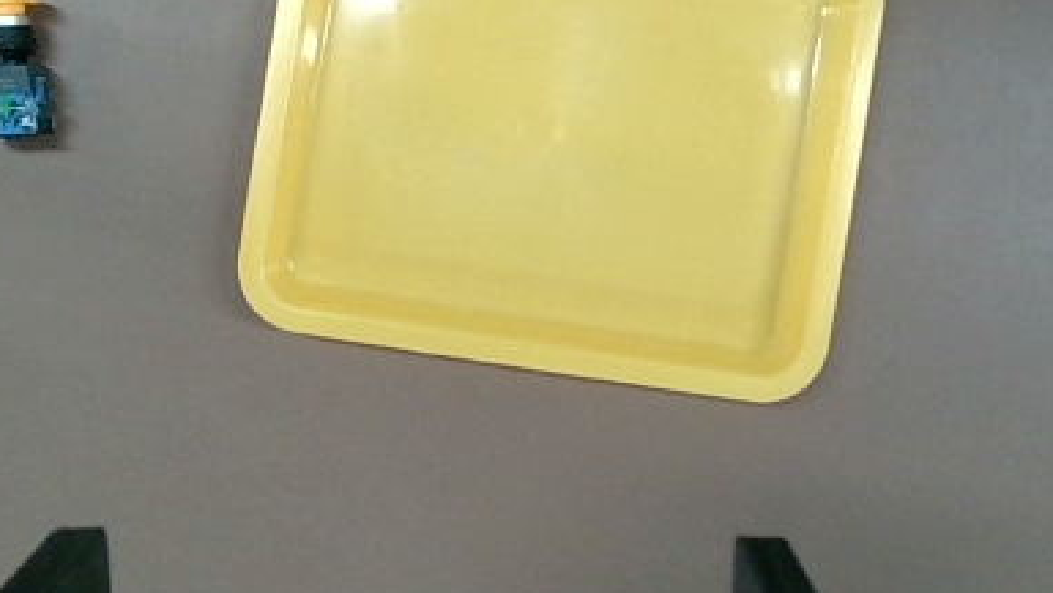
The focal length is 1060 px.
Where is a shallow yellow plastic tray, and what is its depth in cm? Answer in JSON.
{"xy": [564, 121], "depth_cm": 61.3}
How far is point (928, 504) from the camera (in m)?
0.621
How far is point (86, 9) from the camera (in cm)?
60.5
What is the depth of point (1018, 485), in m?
0.622
